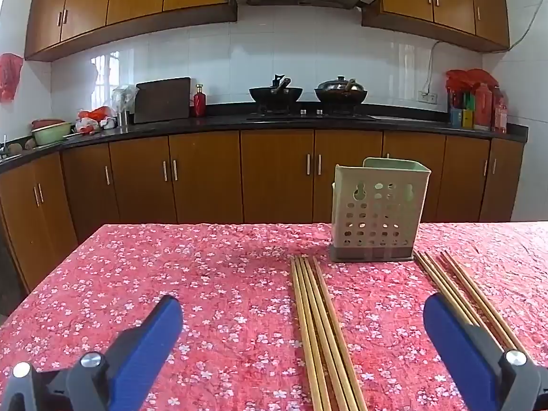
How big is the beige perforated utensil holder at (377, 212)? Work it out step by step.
True span ≈ 15.4 cm
Edges: (377, 261), (382, 158)
Apparent span = √((382 − 377)² + (261 − 158)²) = 103 px
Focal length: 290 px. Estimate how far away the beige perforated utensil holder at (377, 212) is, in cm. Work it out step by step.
Depth = focal length × true span ÷ apparent span = 290 × 15.4 ÷ 103 = 43.4 cm
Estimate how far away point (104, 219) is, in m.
1.437
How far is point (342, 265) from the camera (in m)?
0.417
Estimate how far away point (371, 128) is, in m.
1.461
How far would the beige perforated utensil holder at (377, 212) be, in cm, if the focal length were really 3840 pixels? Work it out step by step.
Depth = focal length × true span ÷ apparent span = 3840 × 15.4 ÷ 103 = 574.1 cm
